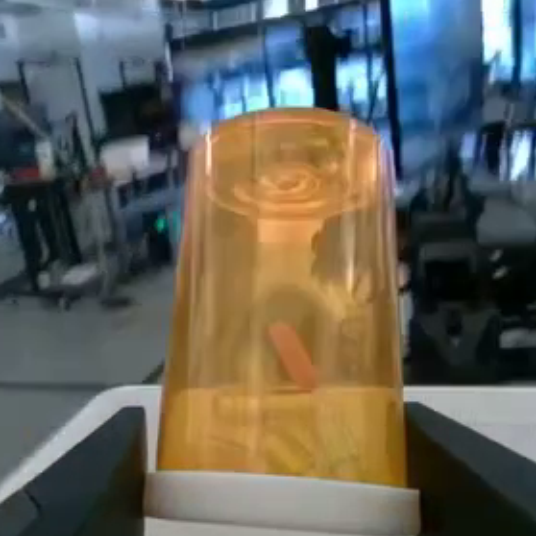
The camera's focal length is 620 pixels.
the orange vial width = 4 centimeters
